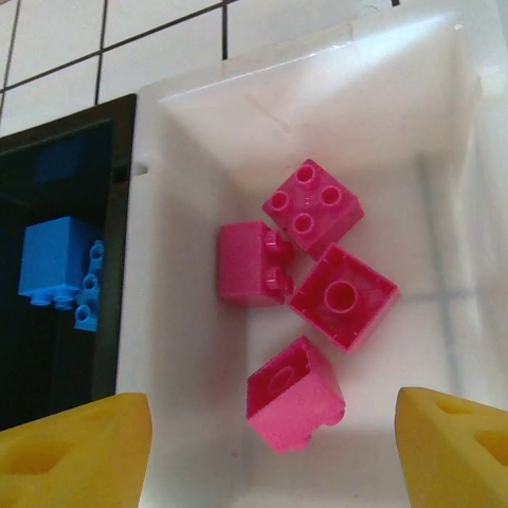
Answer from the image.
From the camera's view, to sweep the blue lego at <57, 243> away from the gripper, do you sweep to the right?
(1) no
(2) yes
(1) no
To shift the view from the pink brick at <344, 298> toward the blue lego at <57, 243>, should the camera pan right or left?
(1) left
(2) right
(1) left
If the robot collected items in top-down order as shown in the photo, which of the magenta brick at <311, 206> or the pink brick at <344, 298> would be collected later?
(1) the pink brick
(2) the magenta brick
(1) the pink brick
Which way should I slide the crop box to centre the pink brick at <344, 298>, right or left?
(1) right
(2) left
(1) right
